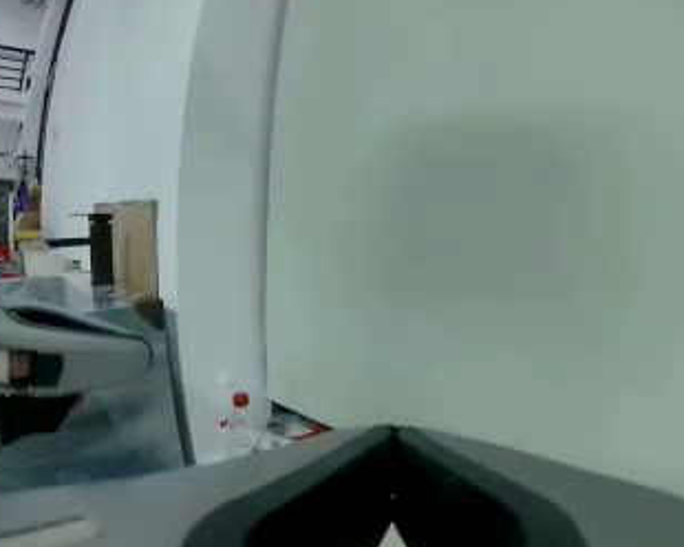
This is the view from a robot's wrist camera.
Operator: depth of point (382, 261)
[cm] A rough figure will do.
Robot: around 60 cm
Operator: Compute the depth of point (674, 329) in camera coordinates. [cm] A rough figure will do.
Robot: around 32 cm
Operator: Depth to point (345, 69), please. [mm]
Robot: around 612 mm
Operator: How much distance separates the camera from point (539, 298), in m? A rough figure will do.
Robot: around 0.44 m
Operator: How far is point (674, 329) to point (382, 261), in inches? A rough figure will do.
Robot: around 19 in
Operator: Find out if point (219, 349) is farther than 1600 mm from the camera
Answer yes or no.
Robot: no
